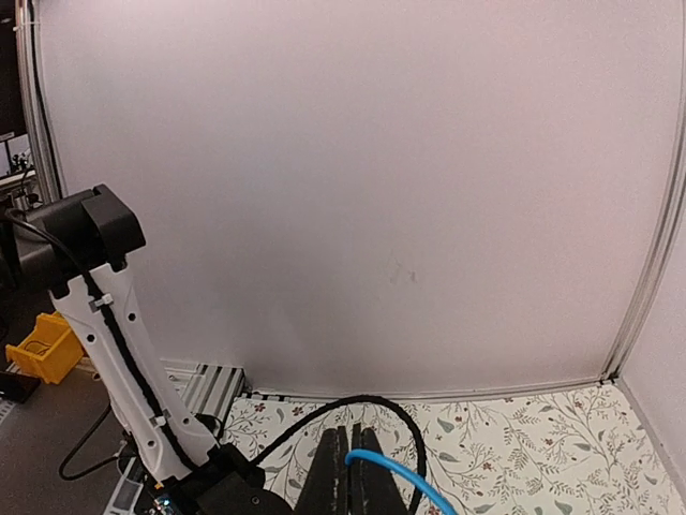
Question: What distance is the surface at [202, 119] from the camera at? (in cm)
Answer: 44.4 cm.

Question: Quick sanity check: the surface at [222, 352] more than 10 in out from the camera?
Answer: Yes.

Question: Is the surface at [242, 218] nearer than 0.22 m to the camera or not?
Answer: No.

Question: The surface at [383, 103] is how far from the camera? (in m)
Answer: 0.424 m.

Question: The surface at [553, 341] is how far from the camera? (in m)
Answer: 0.565 m.

